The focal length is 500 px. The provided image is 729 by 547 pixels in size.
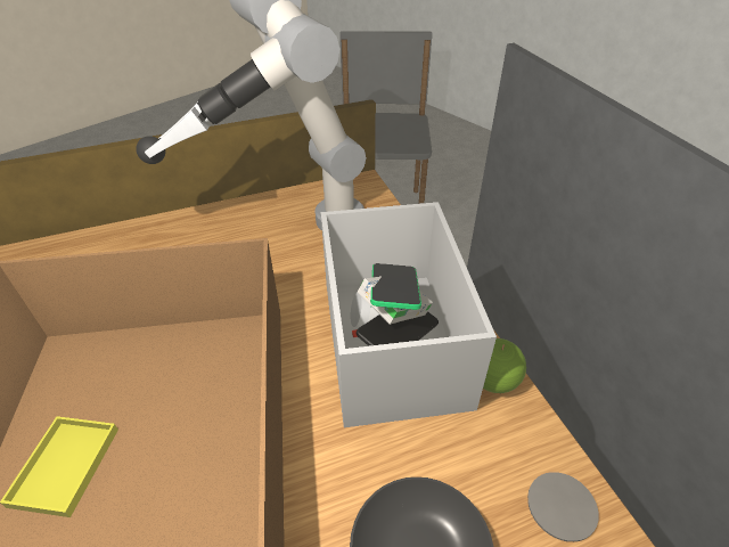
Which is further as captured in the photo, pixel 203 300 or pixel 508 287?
pixel 508 287

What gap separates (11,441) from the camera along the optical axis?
71.6 cm

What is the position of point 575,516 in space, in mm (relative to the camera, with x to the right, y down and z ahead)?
(267, 307, 635)

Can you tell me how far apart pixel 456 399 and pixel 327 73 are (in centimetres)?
51.3

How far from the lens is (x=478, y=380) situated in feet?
2.29

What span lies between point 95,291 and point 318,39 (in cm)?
52.1

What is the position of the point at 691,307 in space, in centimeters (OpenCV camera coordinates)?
(56.9, 5.8, 87.4)

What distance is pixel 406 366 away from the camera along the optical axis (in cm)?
65.2

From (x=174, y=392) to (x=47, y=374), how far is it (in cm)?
21.6

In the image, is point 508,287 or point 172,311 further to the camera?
point 508,287

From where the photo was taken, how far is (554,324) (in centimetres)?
127.0

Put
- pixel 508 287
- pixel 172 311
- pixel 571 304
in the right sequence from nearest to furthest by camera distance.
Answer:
pixel 172 311
pixel 571 304
pixel 508 287

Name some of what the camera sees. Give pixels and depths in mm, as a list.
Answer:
- tray [60,467]: 684 mm
- ball [145,146]: 765 mm
- phone [395,287]: 744 mm
- coaster [563,507]: 644 mm

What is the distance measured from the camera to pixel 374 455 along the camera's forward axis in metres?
0.70

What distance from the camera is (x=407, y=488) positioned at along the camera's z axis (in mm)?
644

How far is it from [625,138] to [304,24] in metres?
0.61

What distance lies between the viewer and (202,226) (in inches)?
42.86

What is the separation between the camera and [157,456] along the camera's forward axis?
2.293 feet
